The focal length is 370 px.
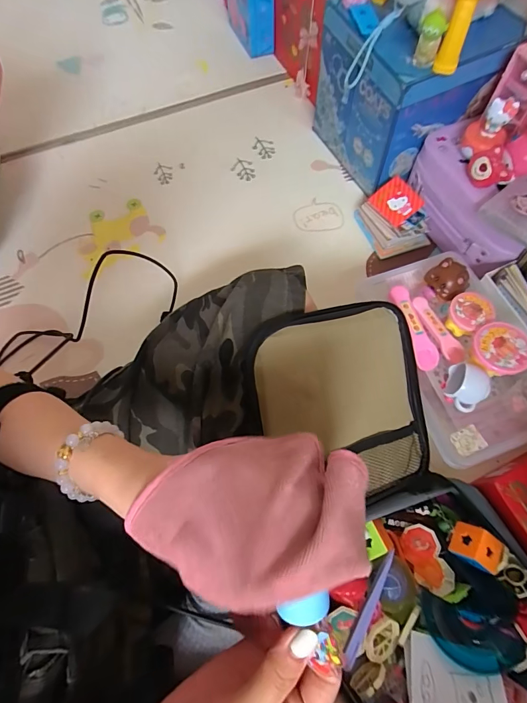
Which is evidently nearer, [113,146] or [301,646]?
[301,646]

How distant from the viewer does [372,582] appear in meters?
0.388

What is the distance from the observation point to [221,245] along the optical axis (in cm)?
69.1

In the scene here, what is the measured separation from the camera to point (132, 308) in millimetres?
632

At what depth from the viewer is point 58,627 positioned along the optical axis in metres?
0.275

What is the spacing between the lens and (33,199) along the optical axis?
0.749m

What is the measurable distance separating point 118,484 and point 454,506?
428 millimetres

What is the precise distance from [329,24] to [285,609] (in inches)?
29.87

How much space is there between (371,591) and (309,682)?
205 mm

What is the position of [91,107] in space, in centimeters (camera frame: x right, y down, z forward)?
(-42.5, -60.3, 90.3)

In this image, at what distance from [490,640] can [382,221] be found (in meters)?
0.564

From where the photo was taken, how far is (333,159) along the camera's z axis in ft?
2.374

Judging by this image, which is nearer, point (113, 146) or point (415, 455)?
point (415, 455)

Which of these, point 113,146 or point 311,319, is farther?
point 113,146

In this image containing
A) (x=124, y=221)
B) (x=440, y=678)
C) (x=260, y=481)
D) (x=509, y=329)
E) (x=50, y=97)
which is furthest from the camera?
(x=50, y=97)

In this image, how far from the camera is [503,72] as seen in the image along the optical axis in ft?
1.667

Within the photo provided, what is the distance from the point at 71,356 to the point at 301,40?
2.353ft

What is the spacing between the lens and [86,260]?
0.674 m

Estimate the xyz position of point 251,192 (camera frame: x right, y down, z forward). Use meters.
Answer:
(-0.023, -0.314, 0.723)

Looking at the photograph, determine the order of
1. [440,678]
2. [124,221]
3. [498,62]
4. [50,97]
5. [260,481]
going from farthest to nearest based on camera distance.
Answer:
1. [50,97]
2. [124,221]
3. [498,62]
4. [440,678]
5. [260,481]

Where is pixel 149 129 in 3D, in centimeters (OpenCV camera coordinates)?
(-25.1, -49.1, 80.8)

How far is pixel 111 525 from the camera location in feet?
1.148

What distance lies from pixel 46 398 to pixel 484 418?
0.522 m
